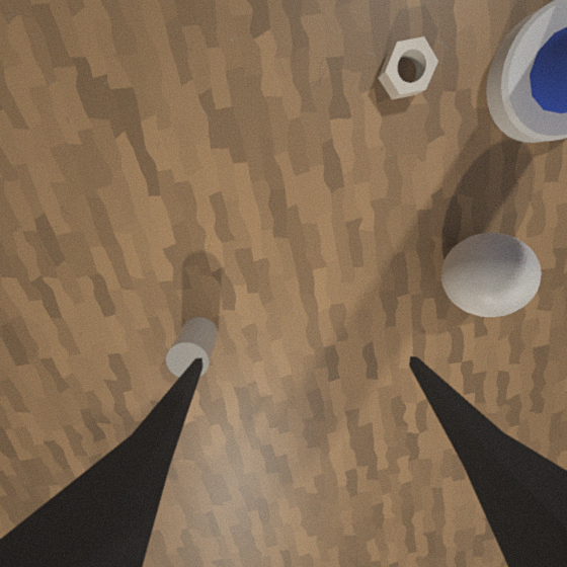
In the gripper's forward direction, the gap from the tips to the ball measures 0.096 m.
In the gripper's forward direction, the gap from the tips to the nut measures 0.151 m.
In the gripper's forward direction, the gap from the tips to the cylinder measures 0.102 m.
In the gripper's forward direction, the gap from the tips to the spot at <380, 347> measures 0.153 m.
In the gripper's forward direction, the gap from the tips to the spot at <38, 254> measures 0.148 m.
